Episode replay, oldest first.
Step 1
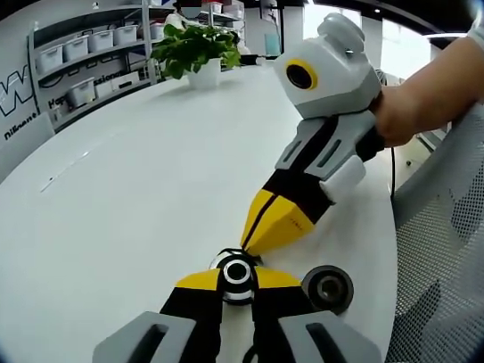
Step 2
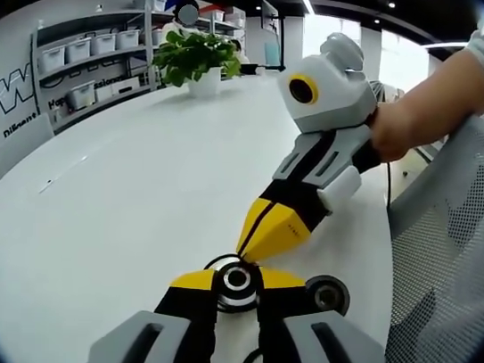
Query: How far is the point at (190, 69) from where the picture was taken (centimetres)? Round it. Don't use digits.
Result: sixty-two centimetres
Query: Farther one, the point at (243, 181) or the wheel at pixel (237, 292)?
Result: the point at (243, 181)
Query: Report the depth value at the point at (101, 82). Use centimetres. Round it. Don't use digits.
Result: one hundred seventy-seven centimetres
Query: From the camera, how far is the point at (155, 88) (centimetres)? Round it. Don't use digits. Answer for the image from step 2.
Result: two hundred nine centimetres
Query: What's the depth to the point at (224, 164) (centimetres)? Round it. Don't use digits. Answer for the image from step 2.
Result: twenty-eight centimetres
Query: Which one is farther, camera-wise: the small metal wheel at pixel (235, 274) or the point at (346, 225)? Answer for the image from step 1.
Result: the point at (346, 225)
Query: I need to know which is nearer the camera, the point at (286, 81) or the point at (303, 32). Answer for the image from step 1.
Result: the point at (286, 81)
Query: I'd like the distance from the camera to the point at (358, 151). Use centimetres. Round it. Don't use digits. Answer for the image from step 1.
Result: ten centimetres
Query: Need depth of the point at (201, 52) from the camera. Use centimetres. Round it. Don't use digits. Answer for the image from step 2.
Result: fifty-eight centimetres
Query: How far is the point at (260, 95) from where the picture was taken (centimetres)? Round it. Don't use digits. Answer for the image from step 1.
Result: fifty-five centimetres
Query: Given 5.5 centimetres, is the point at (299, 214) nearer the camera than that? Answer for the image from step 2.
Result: no
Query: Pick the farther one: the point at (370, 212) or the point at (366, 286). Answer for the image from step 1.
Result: the point at (370, 212)
